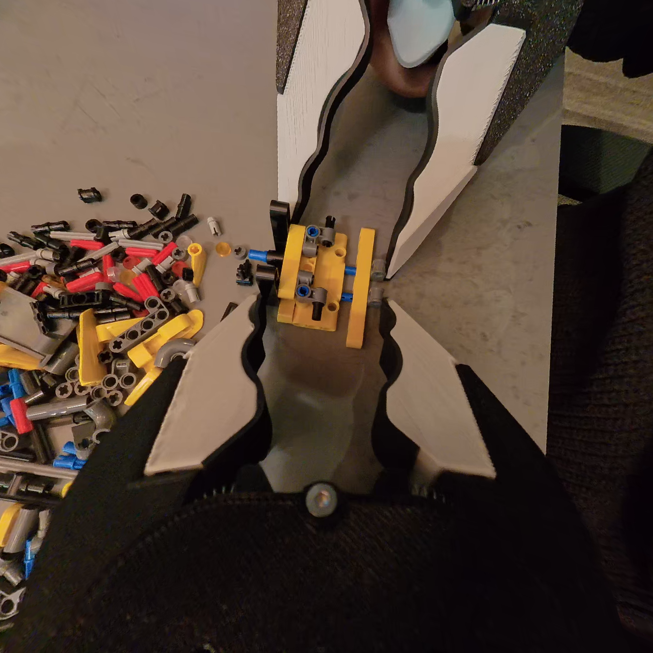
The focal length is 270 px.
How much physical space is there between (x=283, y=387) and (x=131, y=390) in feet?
0.24

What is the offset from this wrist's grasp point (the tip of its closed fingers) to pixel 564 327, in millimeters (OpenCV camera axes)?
(144, 15, 13)

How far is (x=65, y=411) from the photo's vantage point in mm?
126

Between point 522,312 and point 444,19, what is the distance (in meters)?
0.14

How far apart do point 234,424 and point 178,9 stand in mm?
292

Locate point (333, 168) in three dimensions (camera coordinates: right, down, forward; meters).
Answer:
(0.005, -0.101, 0.176)

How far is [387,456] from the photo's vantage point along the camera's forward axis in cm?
7.4

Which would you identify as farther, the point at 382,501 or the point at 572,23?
the point at 572,23

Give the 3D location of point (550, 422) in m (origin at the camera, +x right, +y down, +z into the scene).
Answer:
(0.128, 0.055, 0.156)

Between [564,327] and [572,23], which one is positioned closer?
[572,23]

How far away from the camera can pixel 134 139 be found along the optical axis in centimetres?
16.9

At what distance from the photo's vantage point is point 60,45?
0.591 feet

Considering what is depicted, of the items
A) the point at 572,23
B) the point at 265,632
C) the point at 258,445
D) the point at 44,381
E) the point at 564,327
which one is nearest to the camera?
the point at 265,632

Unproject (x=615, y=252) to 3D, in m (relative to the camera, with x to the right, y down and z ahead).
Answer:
(0.169, -0.043, 0.160)

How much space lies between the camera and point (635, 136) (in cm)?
121.9

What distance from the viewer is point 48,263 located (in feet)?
0.47

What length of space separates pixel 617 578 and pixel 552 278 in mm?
161

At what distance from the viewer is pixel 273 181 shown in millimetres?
170

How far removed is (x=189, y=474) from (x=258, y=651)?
0.109 ft

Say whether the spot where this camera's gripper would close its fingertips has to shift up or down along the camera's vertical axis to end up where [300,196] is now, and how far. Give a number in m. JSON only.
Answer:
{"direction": "up", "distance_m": 0.050}

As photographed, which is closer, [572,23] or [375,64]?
[572,23]

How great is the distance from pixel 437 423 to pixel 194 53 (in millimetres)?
270

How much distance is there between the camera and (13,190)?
0.510 feet

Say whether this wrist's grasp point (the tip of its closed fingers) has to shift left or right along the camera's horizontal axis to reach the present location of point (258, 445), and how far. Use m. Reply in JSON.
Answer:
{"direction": "left", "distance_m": 0.017}

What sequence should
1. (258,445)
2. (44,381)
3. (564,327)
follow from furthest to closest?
(564,327), (44,381), (258,445)

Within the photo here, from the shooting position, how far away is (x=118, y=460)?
0.06m

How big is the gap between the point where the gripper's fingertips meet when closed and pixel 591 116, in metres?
1.84
